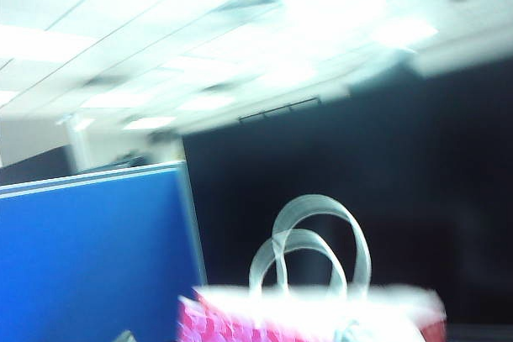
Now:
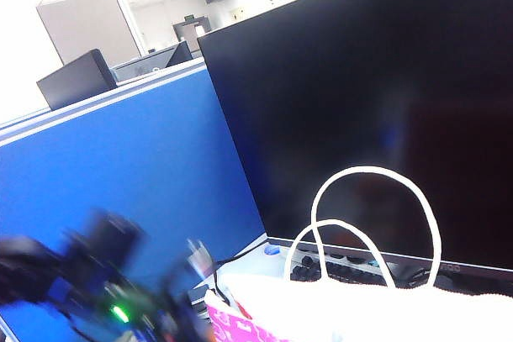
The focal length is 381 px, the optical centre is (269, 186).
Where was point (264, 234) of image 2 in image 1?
hidden
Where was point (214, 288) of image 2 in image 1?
out of view
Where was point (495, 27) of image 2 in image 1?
[395, 137]
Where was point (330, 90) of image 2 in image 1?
[284, 177]
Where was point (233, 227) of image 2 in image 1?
[172, 323]
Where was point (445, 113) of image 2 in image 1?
[366, 194]
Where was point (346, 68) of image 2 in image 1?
[297, 161]
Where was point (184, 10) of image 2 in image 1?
[130, 145]
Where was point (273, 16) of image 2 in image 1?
[245, 123]
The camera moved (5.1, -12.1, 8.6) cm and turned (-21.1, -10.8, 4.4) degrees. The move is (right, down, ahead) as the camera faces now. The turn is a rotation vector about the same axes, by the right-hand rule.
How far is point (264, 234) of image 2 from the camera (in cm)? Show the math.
Match in image 1: hidden, so can't triangulate
Depth ≈ 99.9 cm
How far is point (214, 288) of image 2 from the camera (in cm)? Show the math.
Match in image 1: out of view, so can't triangulate
Depth ≈ 82.7 cm
